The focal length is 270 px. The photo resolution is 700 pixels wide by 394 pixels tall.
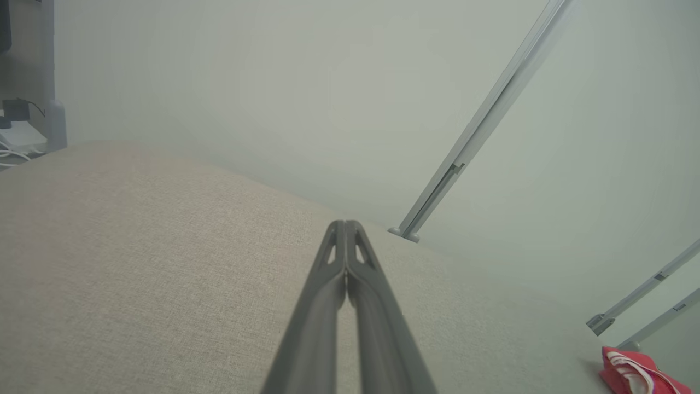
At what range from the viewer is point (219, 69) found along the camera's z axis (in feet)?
1.97

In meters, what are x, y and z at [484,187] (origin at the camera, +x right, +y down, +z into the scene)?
(0.397, -0.061, 0.793)

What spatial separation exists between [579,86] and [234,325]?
899mm

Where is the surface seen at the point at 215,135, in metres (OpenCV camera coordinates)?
(-0.344, -0.186, 0.673)

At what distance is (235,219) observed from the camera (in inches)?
13.83

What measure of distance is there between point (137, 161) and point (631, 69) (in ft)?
3.55

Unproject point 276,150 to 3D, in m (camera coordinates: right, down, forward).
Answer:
(-0.194, -0.152, 0.703)

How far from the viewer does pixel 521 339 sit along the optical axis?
404 millimetres

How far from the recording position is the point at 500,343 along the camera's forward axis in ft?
1.22

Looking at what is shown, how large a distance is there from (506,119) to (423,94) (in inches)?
9.35

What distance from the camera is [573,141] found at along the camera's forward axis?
0.72 m

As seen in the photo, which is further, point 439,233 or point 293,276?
point 439,233

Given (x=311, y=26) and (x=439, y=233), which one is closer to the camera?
(x=311, y=26)

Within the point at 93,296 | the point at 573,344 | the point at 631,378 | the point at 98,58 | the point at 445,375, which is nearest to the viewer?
the point at 93,296

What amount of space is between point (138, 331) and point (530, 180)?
3.026 ft

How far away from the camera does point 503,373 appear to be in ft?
1.07

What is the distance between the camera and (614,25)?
1.929 ft

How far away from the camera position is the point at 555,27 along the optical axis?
59.0cm

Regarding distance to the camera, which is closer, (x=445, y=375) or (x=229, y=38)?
(x=445, y=375)

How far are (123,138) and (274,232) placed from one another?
1.957ft

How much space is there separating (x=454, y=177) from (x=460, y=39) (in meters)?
0.35

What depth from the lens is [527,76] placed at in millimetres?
646

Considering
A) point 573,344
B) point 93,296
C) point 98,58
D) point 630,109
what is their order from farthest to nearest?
point 630,109 > point 98,58 > point 573,344 > point 93,296
